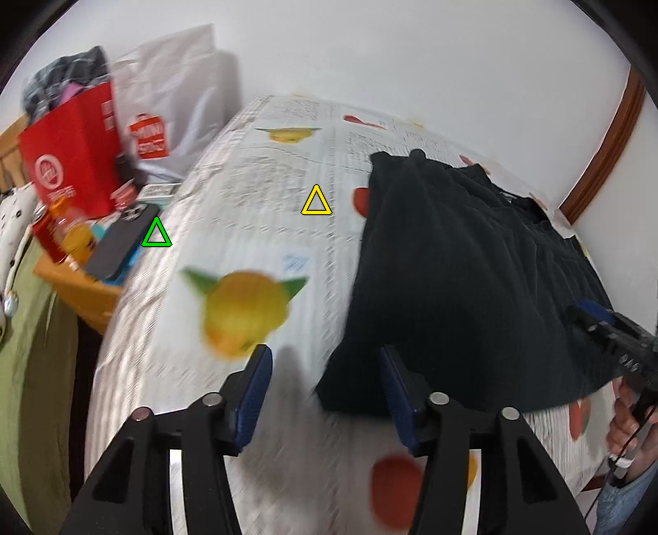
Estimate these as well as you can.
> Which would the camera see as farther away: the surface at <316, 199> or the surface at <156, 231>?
surface at <316, 199>
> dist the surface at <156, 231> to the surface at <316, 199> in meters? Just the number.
0.141
